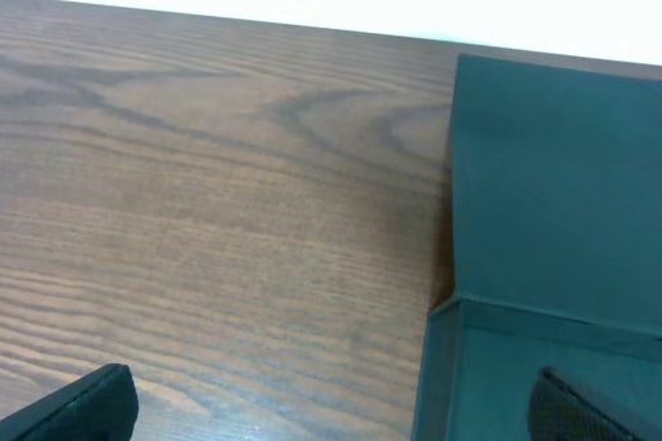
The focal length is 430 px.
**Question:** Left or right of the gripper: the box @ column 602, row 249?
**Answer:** right

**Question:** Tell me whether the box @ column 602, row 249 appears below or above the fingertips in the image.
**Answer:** above

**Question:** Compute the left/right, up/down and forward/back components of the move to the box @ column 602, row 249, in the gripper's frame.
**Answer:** right by 0.179 m / down by 0.057 m / forward by 0.175 m

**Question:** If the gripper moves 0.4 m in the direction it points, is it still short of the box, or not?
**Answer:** no

